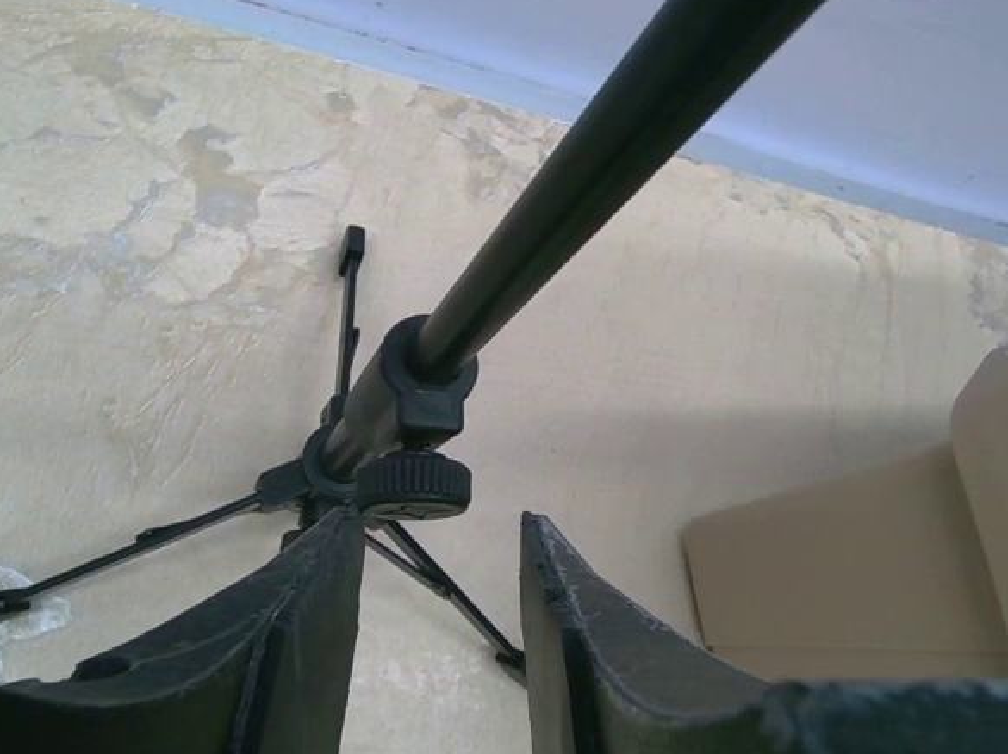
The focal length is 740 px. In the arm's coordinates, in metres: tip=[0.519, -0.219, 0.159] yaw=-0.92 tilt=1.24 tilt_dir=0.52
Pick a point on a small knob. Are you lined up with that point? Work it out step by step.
Small knob: pixel (412, 482)
Where the gripper would land if lowered straight down: (442, 528)
Error right in the image ≈ -0.010 m
Error up in the image ≈ 0.005 m
Image right, in the arm's axes = (cos(yaw), sin(yaw)) = (cos(-0.92), sin(-0.92)) = (0.606, -0.796)
Image up, in the arm's axes = (-sin(yaw), cos(yaw)) = (0.796, 0.606)
Move = error right × image right + error up × image up = -0.010 × (0.606, -0.796) + 0.005 × (0.796, 0.606) = (-0.002, 0.011) m
Goal = tip + move = (0.519, -0.219) + (-0.002, 0.011) = (0.517, -0.208) m
Length of the move = √((-0.002)² + 0.011²) = 0.011 m
Lined up (within 0.02 m)? 0.011 < 0.02, so yes
